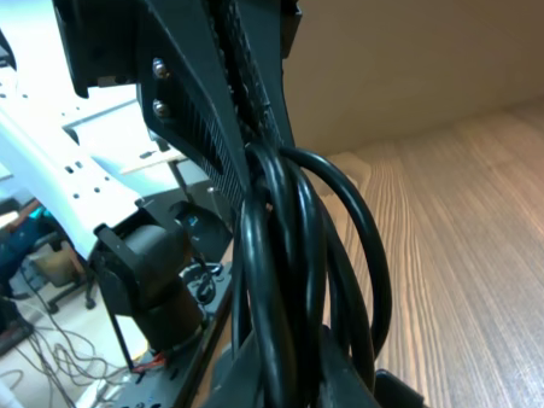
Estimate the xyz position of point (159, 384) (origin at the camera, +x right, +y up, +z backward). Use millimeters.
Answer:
(-103, -167, -370)

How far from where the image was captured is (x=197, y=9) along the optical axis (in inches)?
5.24

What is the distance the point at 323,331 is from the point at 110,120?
9.363 ft

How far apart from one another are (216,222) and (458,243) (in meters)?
2.009

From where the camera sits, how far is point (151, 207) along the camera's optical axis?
0.386 metres

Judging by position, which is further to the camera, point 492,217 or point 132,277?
point 492,217

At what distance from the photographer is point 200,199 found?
2663mm

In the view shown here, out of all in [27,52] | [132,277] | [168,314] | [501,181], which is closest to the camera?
[132,277]

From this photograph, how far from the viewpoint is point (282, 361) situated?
0.232 feet

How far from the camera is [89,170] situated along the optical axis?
0.371 metres

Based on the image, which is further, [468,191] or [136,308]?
[468,191]

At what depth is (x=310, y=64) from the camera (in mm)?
790

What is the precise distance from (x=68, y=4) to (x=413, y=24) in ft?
2.366

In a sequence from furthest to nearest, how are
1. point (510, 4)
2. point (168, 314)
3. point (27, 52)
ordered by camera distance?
point (27, 52)
point (510, 4)
point (168, 314)

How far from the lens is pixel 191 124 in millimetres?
158

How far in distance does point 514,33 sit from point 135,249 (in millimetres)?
749

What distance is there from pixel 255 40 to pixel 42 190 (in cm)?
29.8

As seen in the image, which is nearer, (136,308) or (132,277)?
(132,277)

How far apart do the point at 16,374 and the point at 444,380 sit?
2.490 m

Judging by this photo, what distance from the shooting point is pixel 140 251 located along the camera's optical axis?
351 mm

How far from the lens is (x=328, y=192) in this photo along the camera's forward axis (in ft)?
2.279

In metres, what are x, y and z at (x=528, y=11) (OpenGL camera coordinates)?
(0.464, 0.347, -0.668)

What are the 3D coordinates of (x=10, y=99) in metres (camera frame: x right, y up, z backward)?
(-0.237, 0.095, -0.365)
